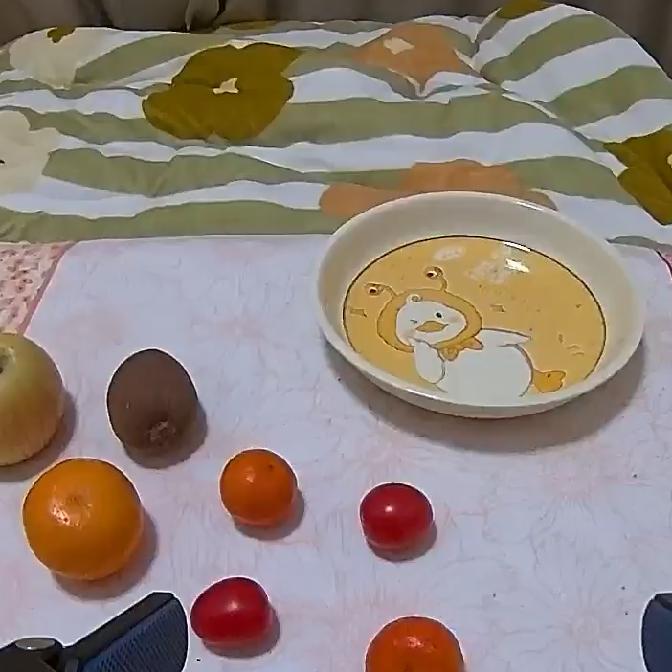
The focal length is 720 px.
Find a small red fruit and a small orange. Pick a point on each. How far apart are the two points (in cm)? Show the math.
Small red fruit: at (231, 612), depth ≈ 29.2 cm
Small orange: at (413, 664), depth ≈ 27.3 cm
Gap in the image plane ≈ 7.9 cm
Depth gap = 29.2 - 27.3 = 1.9 cm
Straight-line distance = sqrt(gap in the image plane^2 + depth gap^2) = sqrt(7.9^2 + 1.9^2) = 8.1 cm
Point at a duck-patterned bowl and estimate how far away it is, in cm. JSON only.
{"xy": [623, 340], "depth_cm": 39.8}
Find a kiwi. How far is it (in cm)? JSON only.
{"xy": [151, 407], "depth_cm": 34.8}
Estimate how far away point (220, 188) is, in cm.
83.9
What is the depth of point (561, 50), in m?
1.041
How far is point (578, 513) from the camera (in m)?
0.355
